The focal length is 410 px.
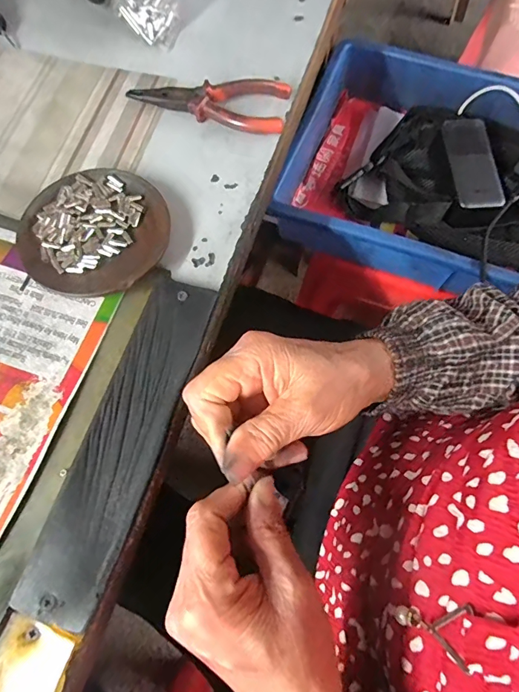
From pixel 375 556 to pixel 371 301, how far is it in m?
0.35

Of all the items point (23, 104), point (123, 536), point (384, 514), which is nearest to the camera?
point (123, 536)

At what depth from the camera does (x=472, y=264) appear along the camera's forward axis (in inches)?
16.38

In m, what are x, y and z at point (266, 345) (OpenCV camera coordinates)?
(0.004, 0.000, 0.215)

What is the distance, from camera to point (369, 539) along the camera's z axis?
300 millimetres

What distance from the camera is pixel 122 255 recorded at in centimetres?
31.6

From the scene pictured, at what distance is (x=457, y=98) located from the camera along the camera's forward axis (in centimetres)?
53.6

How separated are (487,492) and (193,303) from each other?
0.719ft

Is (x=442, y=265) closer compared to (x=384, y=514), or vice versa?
(x=384, y=514)

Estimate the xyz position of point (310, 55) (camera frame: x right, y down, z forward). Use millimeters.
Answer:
(51, -287, 402)

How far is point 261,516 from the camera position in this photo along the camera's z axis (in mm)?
212

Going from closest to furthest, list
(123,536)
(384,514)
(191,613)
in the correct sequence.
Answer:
(191,613)
(123,536)
(384,514)

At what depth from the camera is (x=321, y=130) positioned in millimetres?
562

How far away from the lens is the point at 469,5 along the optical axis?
1.53 meters

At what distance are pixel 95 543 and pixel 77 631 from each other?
0.05 metres

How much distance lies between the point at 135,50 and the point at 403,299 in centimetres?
40.7

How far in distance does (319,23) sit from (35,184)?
323mm

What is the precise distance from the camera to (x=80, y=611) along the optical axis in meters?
0.24

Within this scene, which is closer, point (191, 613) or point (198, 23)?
point (191, 613)

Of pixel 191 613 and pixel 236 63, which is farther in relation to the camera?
pixel 236 63

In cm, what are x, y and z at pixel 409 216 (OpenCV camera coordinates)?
(18.4, -15.9, 50.0)

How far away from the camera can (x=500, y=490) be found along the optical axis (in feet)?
0.70

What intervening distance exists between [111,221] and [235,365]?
0.19 m
